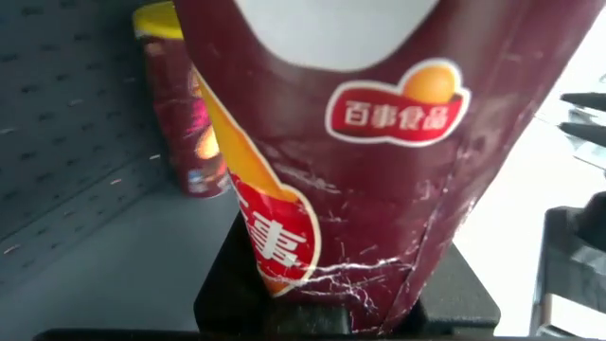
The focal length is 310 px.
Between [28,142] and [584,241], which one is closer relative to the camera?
[28,142]

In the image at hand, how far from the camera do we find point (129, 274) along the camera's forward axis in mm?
305

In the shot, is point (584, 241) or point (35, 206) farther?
point (584, 241)

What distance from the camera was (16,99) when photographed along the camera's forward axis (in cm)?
22.8

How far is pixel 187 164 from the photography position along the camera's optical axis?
0.345m

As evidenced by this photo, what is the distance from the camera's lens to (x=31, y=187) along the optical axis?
0.866ft

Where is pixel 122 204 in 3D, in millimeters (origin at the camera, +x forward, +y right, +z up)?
(355, -207, -30)

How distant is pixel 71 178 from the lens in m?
0.292

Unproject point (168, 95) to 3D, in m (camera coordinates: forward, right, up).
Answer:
(0.288, -0.126, 0.077)

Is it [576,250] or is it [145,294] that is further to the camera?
[576,250]

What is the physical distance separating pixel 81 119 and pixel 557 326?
54.3 cm

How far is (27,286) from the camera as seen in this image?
28.5cm

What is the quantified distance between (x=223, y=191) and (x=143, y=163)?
0.321 feet

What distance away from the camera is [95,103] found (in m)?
0.282

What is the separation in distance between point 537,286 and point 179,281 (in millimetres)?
433

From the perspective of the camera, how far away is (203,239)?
0.342 m

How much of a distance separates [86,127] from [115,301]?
0.163 m

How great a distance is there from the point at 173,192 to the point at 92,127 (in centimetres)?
12.1

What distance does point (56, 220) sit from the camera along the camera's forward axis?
294mm

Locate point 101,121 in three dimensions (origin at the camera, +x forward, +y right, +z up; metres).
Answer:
(0.295, -0.193, 0.054)

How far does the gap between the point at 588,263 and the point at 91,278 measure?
59.5 centimetres
